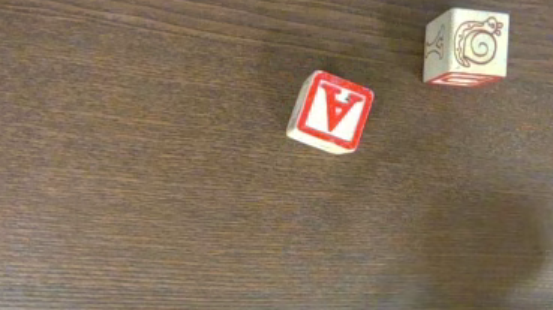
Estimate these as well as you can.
**Distance of the point at x=129, y=207 relative to the red-faced cube at pixel x=330, y=110 in centimetres?**
11

**Distance of the point at x=206, y=271 relative to the point at x=41, y=283 in centimetres?**
8

**Distance of the point at x=240, y=177 relative to the point at x=93, y=240 in centimetres?**
8

**Distance of the point at x=257, y=237 relative to the point at x=448, y=87 in centimetres?**
13

